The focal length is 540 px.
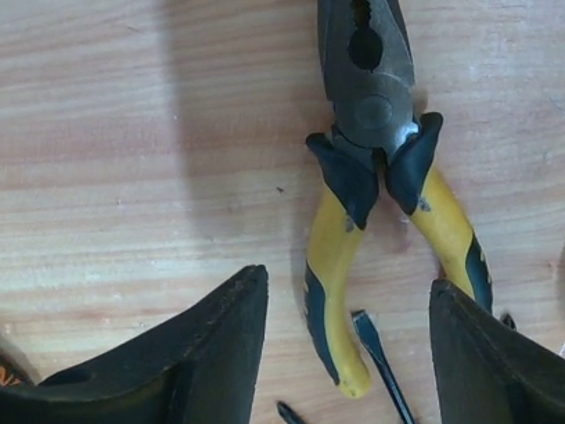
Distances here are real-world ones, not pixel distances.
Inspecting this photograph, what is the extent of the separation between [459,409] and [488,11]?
0.090m

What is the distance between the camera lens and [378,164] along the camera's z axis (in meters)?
0.140

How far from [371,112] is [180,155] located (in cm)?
5.4

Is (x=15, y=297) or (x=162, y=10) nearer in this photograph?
(x=162, y=10)

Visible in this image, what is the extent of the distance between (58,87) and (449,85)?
0.098 m

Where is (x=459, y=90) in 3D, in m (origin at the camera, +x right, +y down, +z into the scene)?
(0.045, -0.031, 0.135)

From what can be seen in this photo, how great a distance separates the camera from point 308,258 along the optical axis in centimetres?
15.6

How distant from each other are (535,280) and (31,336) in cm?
16.9

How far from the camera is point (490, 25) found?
0.126 meters

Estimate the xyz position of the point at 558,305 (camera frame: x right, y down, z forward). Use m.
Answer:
(0.095, 0.032, 0.176)

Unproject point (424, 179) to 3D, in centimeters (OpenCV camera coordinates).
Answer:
(3.6, -0.8, 13.5)

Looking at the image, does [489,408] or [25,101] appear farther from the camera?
[25,101]

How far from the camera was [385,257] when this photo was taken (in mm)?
166

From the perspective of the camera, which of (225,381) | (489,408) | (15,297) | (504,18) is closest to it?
(489,408)

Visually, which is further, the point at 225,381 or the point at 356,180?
the point at 356,180

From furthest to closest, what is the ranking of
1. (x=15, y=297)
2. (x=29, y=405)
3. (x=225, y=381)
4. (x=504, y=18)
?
(x=15, y=297)
(x=504, y=18)
(x=225, y=381)
(x=29, y=405)

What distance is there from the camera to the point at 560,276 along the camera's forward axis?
168 millimetres

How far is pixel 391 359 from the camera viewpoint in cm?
19.3

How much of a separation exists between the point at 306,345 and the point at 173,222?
0.214 ft

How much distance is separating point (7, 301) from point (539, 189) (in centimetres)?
16.8

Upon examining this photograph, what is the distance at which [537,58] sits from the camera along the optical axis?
0.424 ft

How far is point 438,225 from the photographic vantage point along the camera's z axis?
141mm

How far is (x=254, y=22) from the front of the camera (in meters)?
0.129
